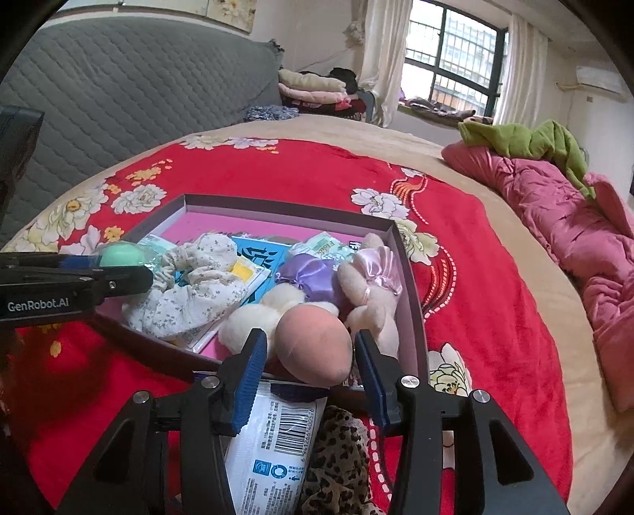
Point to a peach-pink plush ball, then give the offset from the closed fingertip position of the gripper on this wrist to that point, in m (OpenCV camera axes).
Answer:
[317,345], offset (0.001, -0.003, -0.021)

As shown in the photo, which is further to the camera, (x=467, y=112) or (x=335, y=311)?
(x=467, y=112)

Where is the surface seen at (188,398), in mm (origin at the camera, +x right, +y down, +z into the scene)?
(-40, 41, 64)

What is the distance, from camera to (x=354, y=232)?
31.1cm

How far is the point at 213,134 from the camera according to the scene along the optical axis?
0.778m

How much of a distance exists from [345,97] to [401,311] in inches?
74.62

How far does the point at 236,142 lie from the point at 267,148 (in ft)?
0.398

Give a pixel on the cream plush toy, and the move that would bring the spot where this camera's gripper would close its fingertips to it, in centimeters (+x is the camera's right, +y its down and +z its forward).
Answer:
(254, 321), offset (-3.7, -0.6, 1.7)

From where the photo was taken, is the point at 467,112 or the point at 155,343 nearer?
the point at 155,343

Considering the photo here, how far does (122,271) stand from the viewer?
12.1cm

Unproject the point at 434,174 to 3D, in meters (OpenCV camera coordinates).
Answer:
(0.386, -0.307, 0.665)

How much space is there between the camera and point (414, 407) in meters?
0.062

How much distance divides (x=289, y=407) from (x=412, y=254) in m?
0.244

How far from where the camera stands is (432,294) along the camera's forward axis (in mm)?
239

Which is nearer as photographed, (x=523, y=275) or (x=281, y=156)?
(x=523, y=275)

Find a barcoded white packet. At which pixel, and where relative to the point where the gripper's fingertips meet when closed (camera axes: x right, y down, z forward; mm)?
[274,444], offset (-19, 45, -35)

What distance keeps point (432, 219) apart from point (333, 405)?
13.96 inches

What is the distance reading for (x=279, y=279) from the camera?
0.179 meters

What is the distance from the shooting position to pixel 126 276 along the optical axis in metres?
0.122

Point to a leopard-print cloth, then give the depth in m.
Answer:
(341, 456), 0.095 m

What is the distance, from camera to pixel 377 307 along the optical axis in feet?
0.470
